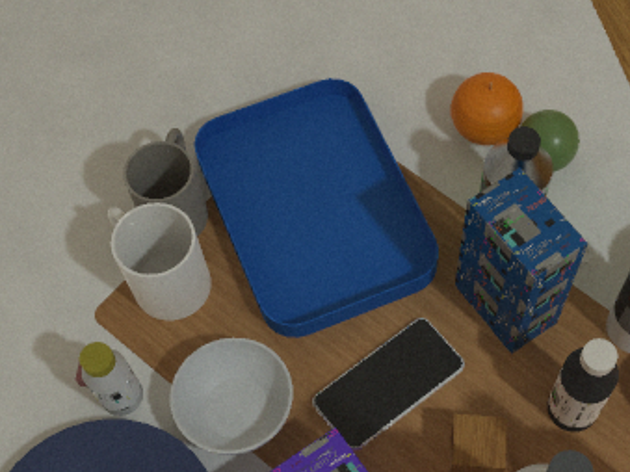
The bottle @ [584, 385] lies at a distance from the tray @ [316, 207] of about fourteen inches.
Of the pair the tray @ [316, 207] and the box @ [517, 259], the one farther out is the tray.
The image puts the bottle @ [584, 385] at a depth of thirty-six inches.
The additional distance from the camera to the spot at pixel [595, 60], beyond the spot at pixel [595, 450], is nine inches.
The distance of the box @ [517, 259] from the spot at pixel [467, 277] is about six inches.
